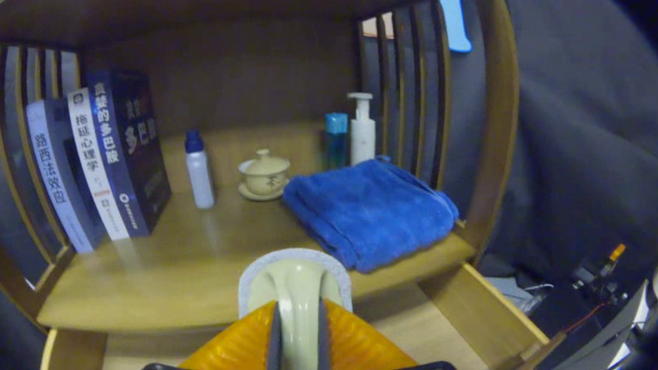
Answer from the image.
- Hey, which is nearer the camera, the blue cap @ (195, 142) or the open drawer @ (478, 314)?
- The open drawer, it seems.
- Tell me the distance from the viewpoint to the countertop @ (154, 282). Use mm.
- Roughly 236 millimetres from the viewpoint.
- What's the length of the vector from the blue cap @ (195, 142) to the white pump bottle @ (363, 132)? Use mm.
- About 272 millimetres.
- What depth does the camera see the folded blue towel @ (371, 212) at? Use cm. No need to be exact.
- Close to 29 centimetres.
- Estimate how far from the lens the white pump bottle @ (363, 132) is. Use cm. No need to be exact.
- Around 46 centimetres.
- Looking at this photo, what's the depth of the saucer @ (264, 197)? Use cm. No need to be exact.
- Estimated at 41 centimetres.
